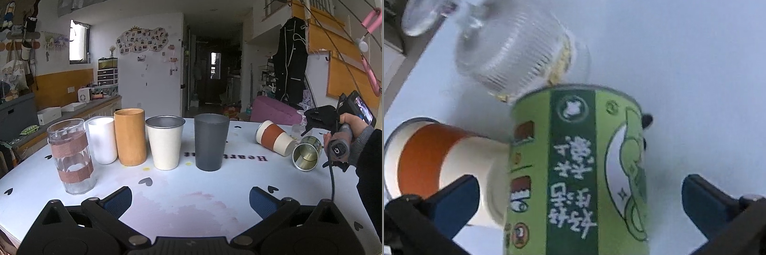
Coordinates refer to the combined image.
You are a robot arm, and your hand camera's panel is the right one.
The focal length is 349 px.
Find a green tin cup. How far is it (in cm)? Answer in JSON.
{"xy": [576, 180], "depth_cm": 13.8}
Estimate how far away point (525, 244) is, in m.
0.131
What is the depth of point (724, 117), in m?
0.179
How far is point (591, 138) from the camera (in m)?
0.147
